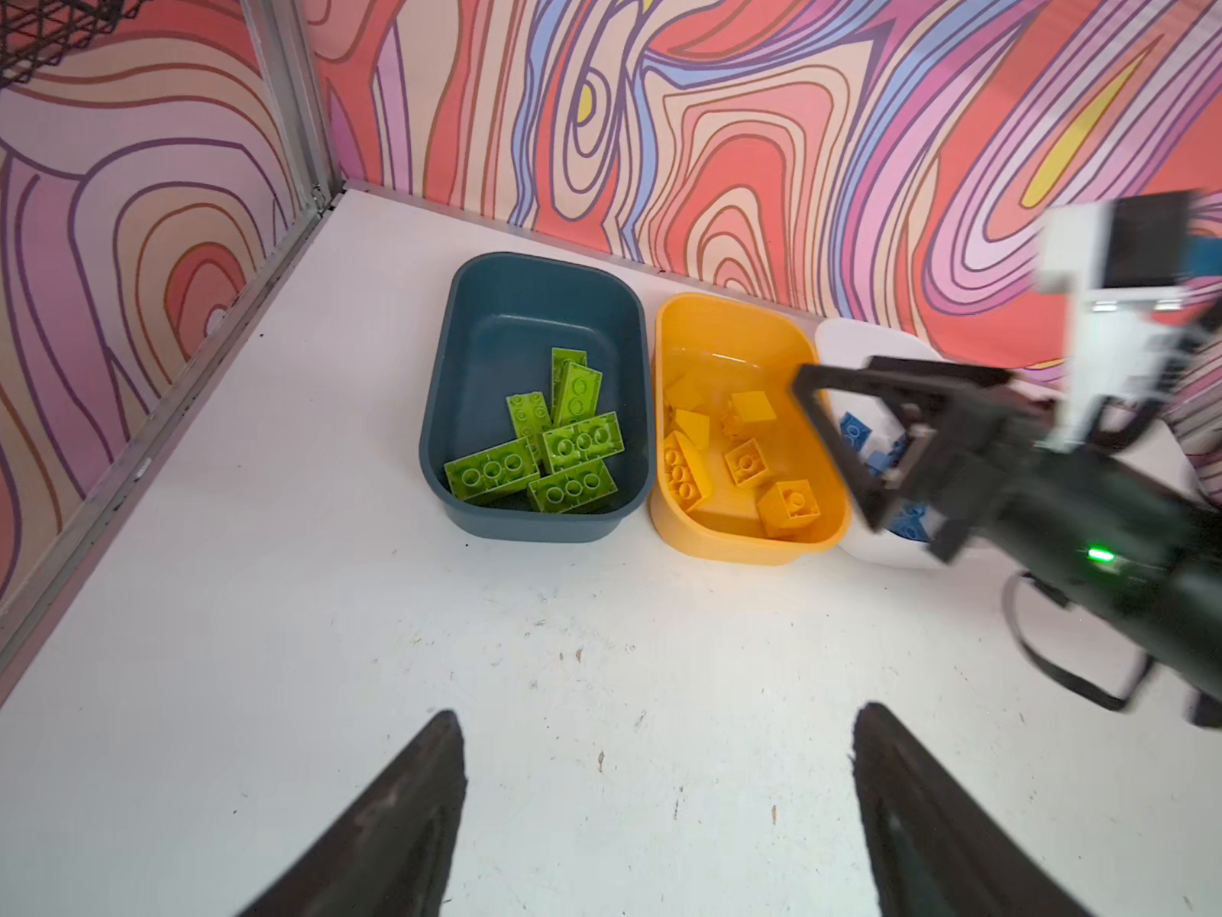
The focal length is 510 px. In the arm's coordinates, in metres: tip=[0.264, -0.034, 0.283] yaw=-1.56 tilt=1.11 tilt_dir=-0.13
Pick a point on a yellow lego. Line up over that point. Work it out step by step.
Yellow lego: at (788, 507)
Where the gripper would land: (520, 817)
Gap right in the image ≈ 0.189 m
Gap up in the image ≈ 0.201 m
Image right, in the arm's axes = (cos(yaw), sin(yaw)) = (cos(-1.56), sin(-1.56)) = (0.011, -1.000)
Image up, in the arm's axes = (-sin(yaw), cos(yaw)) = (1.000, 0.011)
Move = gap right × image right + gap up × image up = 0.189 × (0.011, -1.000) + 0.201 × (1.000, 0.011) = (0.203, -0.187) m
New position = tip + move = (0.264, -0.034) + (0.203, -0.187) = (0.467, -0.221) m
Length of the move = √(0.203² + (-0.187)²) = 0.276 m
Already lined up (within 0.02 m)? 0.276 ≥ 0.02, so no
